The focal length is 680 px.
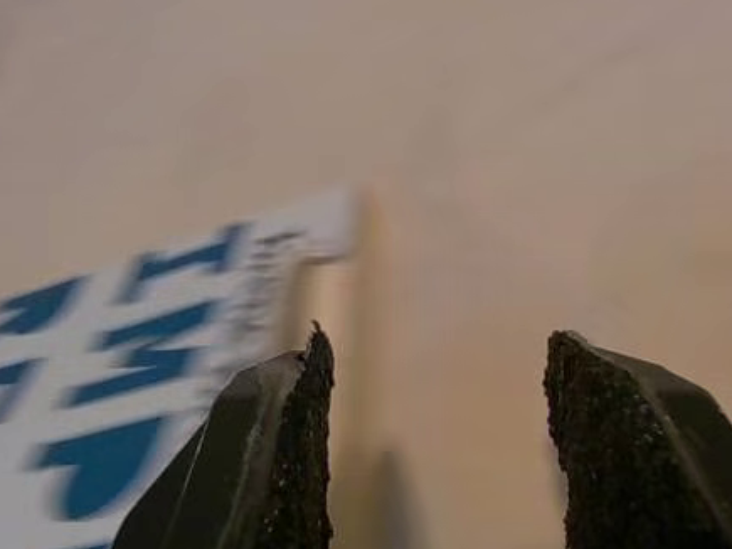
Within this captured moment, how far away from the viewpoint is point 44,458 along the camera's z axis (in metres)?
0.152

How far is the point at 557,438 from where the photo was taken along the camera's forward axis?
4.00 inches

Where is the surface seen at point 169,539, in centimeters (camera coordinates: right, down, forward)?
(-1.8, 2.4, 6.2)

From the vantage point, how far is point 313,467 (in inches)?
3.33

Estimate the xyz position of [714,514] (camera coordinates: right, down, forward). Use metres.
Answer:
(0.031, 0.022, 0.060)

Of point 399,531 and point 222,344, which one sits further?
point 222,344

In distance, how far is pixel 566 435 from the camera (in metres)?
0.098

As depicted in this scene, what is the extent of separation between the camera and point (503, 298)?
135 millimetres

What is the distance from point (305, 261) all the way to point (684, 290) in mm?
85

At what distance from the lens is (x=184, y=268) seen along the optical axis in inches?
7.22

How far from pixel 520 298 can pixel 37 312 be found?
145 mm

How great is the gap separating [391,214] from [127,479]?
0.084 meters

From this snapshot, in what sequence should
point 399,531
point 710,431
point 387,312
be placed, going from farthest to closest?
point 387,312 → point 399,531 → point 710,431

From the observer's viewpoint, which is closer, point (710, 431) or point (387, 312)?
point (710, 431)

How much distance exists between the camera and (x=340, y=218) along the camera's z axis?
6.80 inches

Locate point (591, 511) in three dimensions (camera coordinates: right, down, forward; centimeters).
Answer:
(2.9, 3.0, 8.5)

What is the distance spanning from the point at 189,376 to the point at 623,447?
0.103 m

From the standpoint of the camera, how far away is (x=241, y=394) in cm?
8.0

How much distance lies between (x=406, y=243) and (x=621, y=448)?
0.295ft

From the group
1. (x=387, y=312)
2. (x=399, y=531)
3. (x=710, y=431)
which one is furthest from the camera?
(x=387, y=312)

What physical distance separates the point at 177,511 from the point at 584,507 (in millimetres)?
53

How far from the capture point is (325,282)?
0.522 ft
